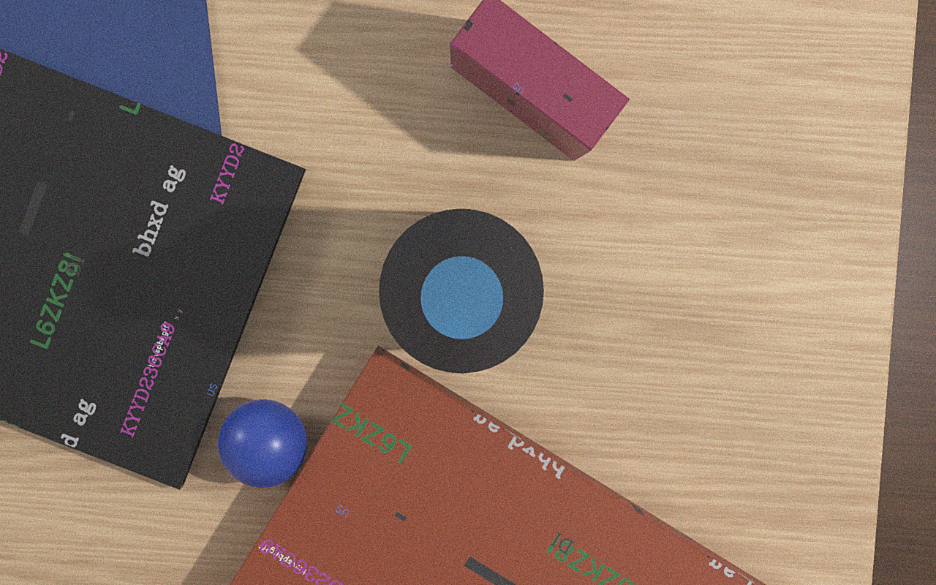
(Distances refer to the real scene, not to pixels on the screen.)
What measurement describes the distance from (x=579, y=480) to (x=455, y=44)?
217mm

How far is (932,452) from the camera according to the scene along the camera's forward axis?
1605 millimetres

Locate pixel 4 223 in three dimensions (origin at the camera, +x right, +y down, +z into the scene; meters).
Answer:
(-0.226, -0.034, 0.677)

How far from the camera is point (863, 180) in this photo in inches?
27.31

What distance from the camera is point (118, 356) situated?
0.68 meters

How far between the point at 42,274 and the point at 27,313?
0.067ft

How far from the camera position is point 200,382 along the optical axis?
682 mm

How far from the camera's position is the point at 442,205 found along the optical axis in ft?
2.27

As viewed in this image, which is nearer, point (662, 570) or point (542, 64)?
point (542, 64)

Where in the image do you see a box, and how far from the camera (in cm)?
[534, 78], 60.1 cm

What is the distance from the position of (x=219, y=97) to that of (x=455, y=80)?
0.12 meters

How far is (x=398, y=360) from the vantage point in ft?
2.25

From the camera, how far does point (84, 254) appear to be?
678 millimetres

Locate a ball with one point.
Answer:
(262, 443)

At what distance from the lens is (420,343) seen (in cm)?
55.0

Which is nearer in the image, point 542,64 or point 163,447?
point 542,64

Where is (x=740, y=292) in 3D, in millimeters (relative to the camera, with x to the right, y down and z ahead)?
(136, 0, 696)

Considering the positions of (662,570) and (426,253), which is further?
(662,570)

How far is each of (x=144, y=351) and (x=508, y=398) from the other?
18.1cm
